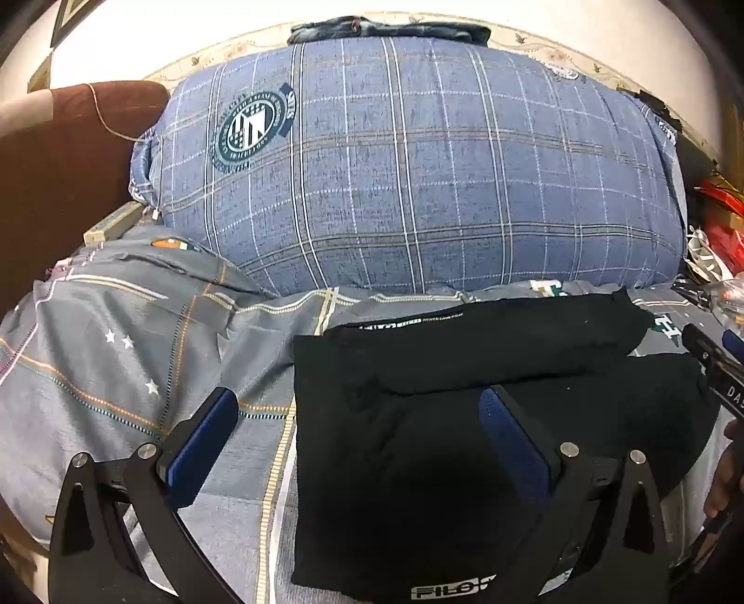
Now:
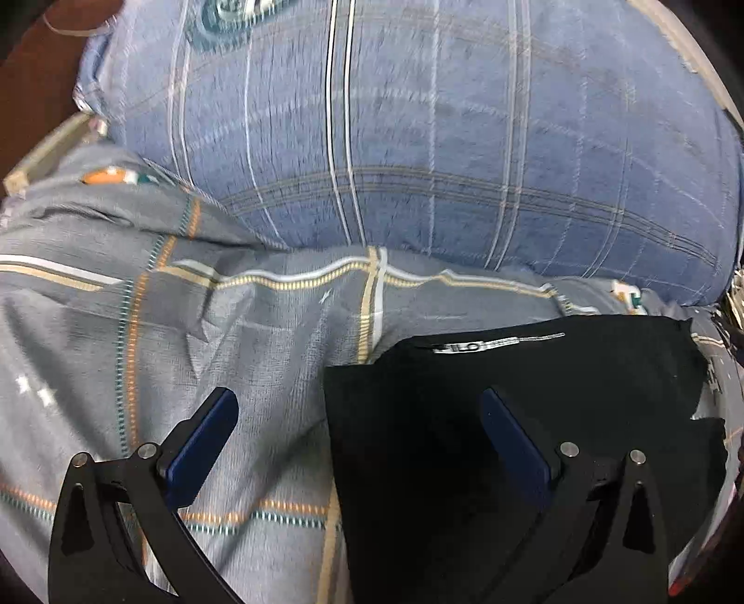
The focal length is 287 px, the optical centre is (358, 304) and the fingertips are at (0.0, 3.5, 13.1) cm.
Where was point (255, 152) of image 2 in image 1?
[257, 234]
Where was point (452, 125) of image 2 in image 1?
[363, 203]
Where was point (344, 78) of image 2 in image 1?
[301, 186]
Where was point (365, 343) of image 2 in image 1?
[320, 328]
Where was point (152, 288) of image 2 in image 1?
[198, 303]
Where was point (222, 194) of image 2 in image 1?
[238, 261]
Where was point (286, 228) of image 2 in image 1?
[278, 281]
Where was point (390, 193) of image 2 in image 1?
[334, 249]
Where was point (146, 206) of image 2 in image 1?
[193, 262]
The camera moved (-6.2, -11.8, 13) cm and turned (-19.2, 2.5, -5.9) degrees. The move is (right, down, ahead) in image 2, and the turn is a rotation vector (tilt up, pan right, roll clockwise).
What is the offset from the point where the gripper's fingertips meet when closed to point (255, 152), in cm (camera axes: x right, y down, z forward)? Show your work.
Same point in image 1: (257, 234)
Lens distortion: too large to triangulate
Depth by eye ≈ 21.0 cm
Right of the camera ≈ -8.8 cm
Down from the camera ≈ -13.0 cm
From the fingertips = (right, down, depth) - fingertips = (-8.8, -13.0, 21.0) - (0.0, 3.5, 13.1) = (-8.8, -16.5, 7.9) cm
Between the fingers? no
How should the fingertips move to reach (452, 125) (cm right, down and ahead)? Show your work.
Same point in image 1: (363, 203)
Lens distortion: too large to triangulate
Depth by eye ≈ 19.2 cm
Right of the camera ≈ 7.7 cm
Down from the camera ≈ -14.6 cm
From the fingertips = (right, down, depth) - fingertips = (7.7, -14.6, 19.2) - (0.0, 3.5, 13.1) = (7.7, -18.1, 6.1) cm
Between the fingers? no
